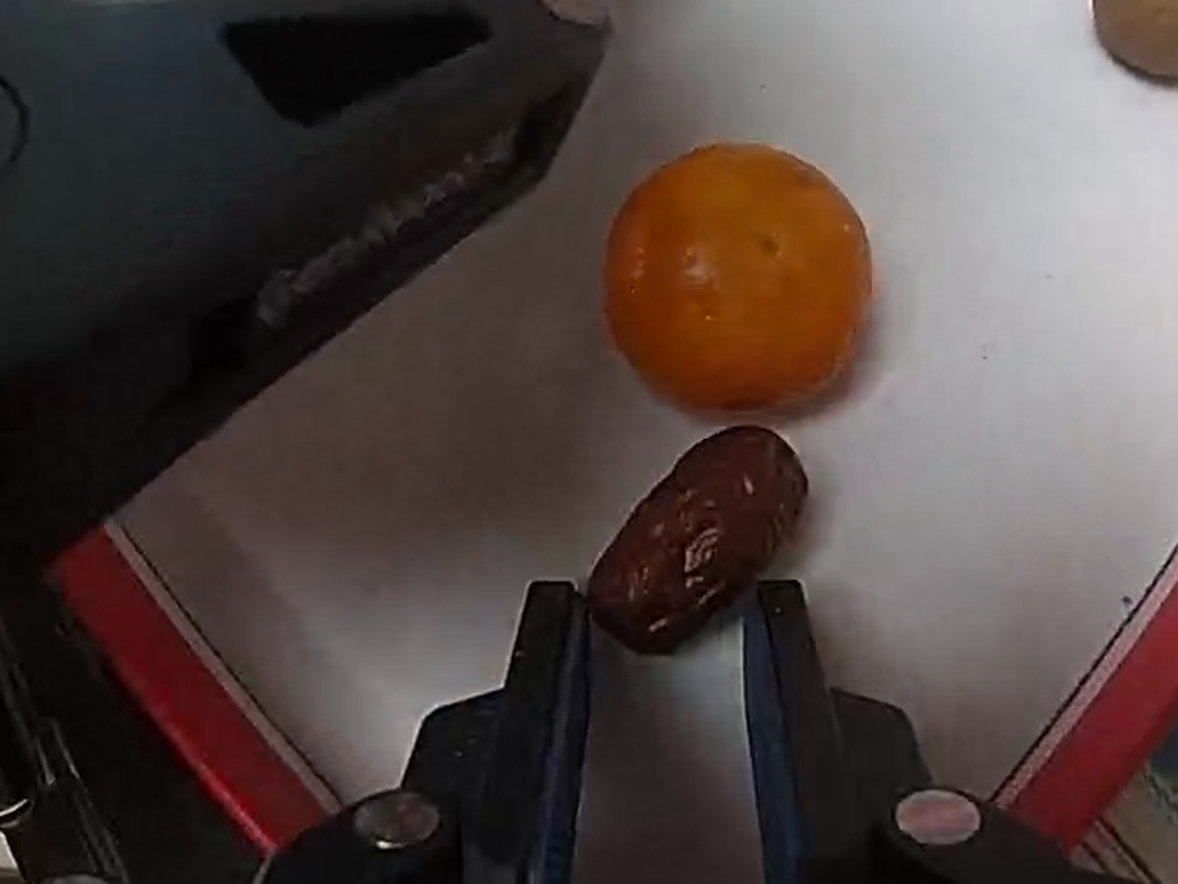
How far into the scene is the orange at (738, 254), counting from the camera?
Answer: That's 12.3 cm.
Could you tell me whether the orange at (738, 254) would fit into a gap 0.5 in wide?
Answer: No
